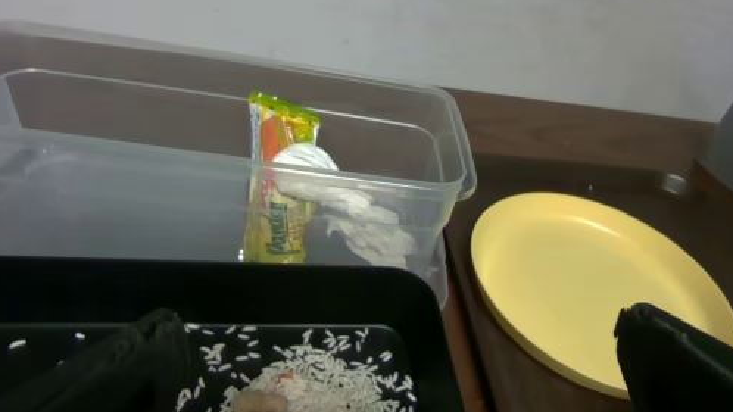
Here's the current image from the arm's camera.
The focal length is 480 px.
How far does the arm still need to advance before the fingertips are even with the plate at 574,262? Reply in plain English.
Answer:
22.6 cm or so.
Is the plate at 574,262 found on the right side of the jaws from the camera's view?
Answer:
Yes.
Forward distance along the gripper's pointing direction, fingertips to the snack wrapper at 286,124? Reply in plain English.
Answer:
Close to 24.9 cm.
how far is the snack wrapper at 286,124 off the gripper centerline, left or right? Reply in plain English.
Answer:
Roughly 8.1 cm to the left for the snack wrapper at 286,124.
